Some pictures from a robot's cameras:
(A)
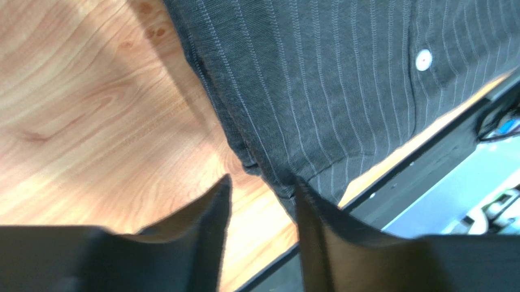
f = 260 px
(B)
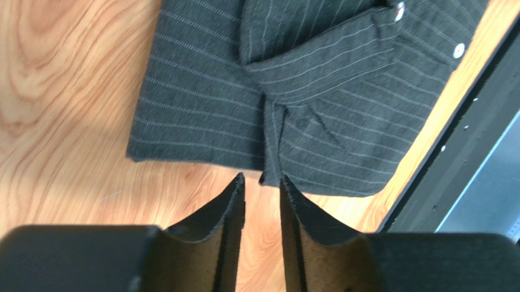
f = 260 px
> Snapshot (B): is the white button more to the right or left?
right
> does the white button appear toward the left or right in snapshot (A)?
right
